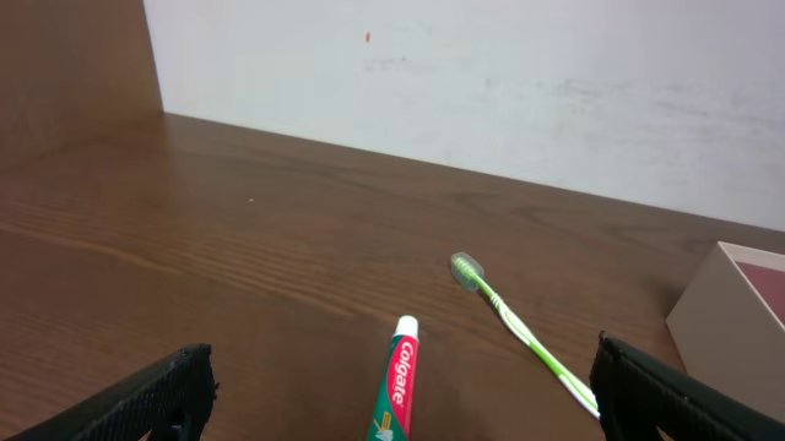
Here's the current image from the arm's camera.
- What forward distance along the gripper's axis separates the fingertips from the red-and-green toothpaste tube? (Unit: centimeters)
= 9.7
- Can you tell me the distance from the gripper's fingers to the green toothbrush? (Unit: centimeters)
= 28.0
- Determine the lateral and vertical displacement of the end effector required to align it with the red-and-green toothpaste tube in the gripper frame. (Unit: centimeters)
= left 0.2, then down 13.8
